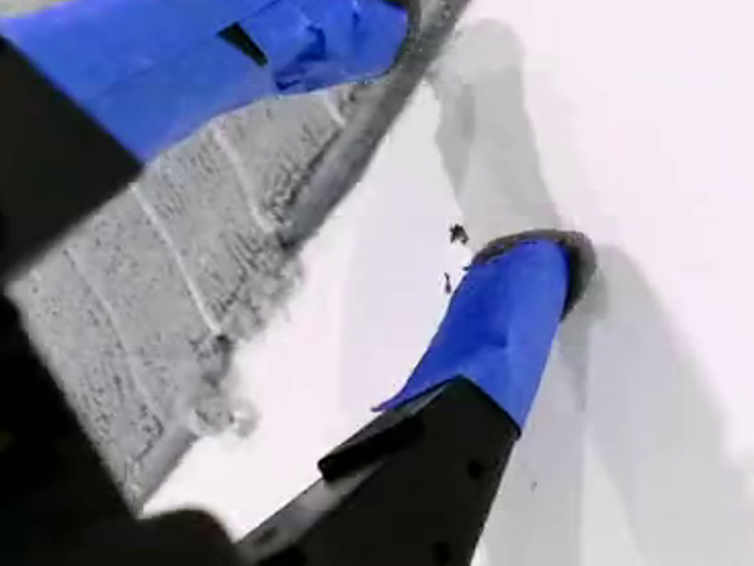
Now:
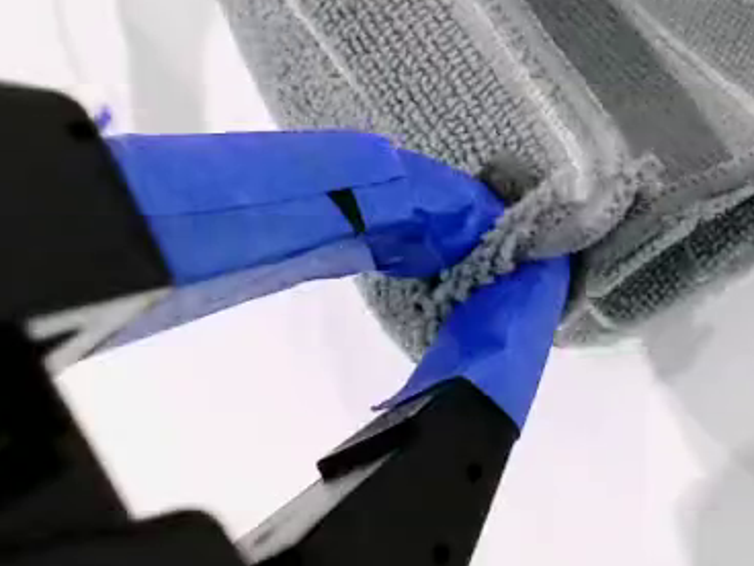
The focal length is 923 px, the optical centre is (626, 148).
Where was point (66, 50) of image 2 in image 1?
out of view
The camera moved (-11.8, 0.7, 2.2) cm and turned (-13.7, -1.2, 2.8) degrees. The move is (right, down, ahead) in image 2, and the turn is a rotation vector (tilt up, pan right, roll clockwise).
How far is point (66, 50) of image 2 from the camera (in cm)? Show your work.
In image 1: out of view, so can't triangulate
Estimated depth: about 28.8 cm
